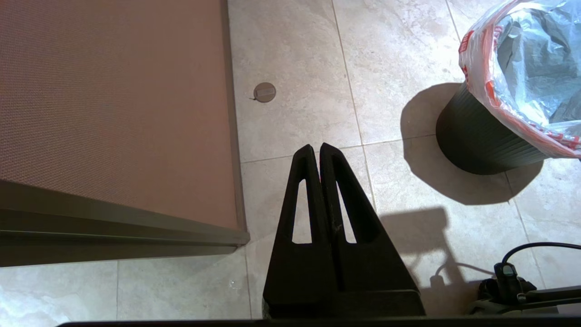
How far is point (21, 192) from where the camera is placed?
0.152 meters

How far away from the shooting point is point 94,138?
0.695ft

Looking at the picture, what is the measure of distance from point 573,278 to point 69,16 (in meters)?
0.905

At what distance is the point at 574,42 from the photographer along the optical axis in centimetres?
48.5

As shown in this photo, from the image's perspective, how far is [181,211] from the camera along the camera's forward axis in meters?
0.343

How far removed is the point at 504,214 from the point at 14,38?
0.812 metres

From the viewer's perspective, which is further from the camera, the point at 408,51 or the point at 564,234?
the point at 408,51

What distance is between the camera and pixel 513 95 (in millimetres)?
559

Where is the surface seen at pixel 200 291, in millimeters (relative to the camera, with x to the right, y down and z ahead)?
(-191, 269, 644)

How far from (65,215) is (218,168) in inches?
13.98

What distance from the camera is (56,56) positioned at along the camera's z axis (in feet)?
0.617

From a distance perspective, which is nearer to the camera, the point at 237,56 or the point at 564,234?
the point at 564,234

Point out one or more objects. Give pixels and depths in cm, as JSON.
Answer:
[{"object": "bin", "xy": [481, 141], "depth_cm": 54.8}]

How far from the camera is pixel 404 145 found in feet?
2.342

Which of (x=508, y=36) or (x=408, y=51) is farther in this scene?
(x=408, y=51)

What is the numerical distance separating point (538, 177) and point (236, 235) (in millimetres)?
682

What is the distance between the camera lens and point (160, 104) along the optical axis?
0.328 meters

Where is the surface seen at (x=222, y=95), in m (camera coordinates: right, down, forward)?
(-0.145, -0.159, 0.650)
